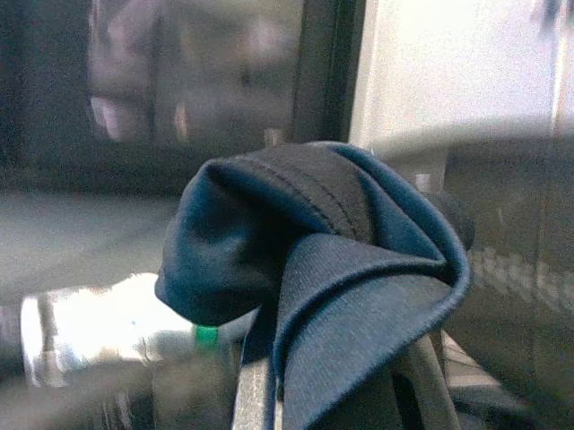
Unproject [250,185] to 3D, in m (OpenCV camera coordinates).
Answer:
(-0.007, -0.005, 0.070)

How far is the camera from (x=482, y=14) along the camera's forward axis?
563 millimetres

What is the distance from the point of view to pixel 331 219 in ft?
0.220

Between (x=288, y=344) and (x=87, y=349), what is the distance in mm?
261

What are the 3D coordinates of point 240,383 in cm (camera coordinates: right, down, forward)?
(-0.8, 3.3, 6.7)

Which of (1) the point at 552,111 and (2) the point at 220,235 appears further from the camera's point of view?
(1) the point at 552,111

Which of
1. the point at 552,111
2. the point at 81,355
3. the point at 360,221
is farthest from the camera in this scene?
the point at 552,111

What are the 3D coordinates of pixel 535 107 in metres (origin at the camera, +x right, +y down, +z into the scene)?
(0.339, -0.139, 0.487)

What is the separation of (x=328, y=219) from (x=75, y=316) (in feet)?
0.917

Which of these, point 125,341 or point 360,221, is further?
point 125,341

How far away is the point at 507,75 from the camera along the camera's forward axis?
0.522 metres

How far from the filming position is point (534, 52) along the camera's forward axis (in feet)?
1.631

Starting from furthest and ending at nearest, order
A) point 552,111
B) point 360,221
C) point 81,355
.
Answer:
1. point 552,111
2. point 81,355
3. point 360,221

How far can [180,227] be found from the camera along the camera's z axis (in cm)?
7.5

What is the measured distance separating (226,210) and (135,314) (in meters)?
0.244

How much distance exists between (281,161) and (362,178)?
0.018 metres

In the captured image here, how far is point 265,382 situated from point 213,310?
0.020m

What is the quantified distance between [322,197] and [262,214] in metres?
0.013

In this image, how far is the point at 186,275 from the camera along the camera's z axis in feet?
0.246

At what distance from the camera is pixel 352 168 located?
3.05 inches

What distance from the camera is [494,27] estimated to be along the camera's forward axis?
544 mm

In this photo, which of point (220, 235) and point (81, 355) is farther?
point (81, 355)

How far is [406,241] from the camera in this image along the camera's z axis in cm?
6.8
